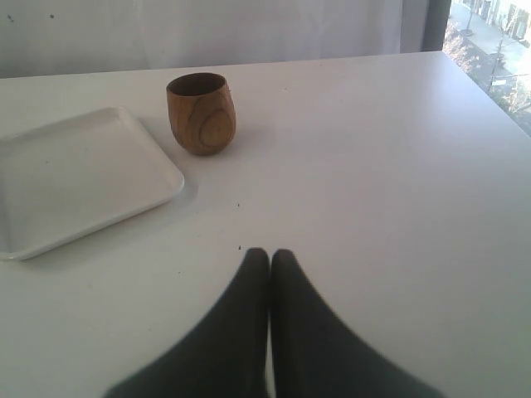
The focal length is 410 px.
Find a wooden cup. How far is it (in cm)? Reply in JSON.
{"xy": [201, 112], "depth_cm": 46.7}
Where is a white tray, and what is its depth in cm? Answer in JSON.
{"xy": [82, 173], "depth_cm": 48.1}
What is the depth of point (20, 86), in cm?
74.4
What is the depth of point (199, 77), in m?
0.514
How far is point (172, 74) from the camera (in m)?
0.742
